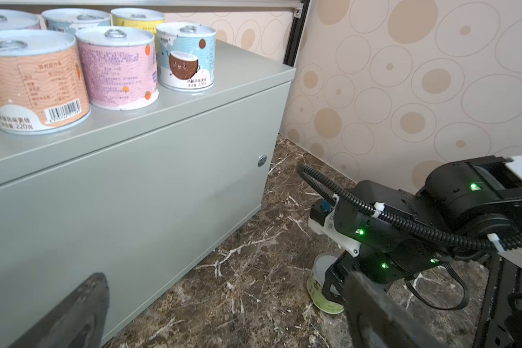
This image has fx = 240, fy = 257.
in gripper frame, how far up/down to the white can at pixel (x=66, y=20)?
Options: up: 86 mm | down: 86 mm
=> up: 86 mm
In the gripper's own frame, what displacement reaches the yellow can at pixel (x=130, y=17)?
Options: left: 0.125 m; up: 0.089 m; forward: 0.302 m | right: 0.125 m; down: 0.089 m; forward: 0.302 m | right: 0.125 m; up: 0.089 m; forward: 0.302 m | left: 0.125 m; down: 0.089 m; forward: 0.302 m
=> left: 0.125 m; up: 0.089 m; forward: 0.302 m
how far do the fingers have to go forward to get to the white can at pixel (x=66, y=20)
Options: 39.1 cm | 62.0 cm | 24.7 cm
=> 24.7 cm
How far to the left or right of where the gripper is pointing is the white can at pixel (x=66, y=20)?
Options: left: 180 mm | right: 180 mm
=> left: 180 mm
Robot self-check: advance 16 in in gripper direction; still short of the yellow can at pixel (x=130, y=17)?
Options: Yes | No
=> No
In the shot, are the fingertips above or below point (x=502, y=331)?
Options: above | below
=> above
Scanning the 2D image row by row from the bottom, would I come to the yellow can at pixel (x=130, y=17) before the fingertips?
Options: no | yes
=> no
